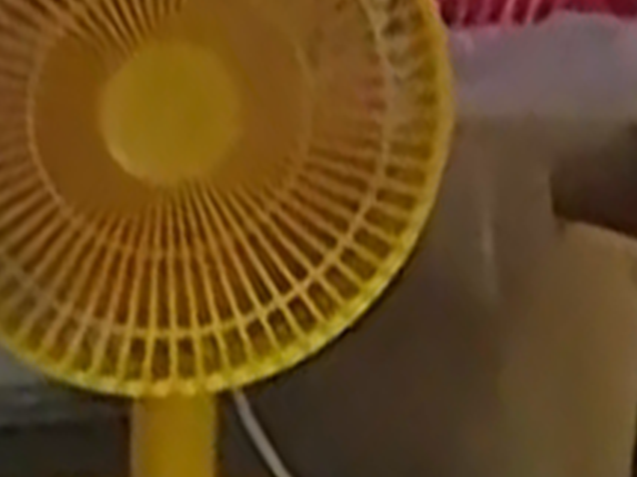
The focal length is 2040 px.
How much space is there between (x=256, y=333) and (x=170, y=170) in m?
0.072

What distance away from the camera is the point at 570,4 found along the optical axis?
2.386 meters

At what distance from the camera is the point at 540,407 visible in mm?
837

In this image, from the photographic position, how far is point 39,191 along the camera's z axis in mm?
765

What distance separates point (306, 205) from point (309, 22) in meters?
0.071

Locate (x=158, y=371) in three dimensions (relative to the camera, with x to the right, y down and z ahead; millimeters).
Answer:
(-62, 52, 793)

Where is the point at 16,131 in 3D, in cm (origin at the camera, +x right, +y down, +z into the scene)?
(-11.2, -4.0, 75.3)

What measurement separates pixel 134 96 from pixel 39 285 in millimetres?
81

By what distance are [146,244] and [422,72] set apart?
0.127 meters

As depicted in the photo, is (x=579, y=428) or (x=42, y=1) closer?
(x=42, y=1)

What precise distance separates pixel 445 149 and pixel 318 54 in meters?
0.062

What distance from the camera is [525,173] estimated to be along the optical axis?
2.620 ft

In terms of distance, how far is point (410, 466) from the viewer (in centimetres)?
92.4

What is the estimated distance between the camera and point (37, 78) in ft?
2.470

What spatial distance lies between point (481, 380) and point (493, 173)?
3.82 inches

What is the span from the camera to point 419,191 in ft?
2.654

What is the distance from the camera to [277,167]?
2.593ft

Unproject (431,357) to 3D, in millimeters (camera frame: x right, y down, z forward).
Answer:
(47, 49, 855)

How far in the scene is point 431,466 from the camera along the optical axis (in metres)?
0.914
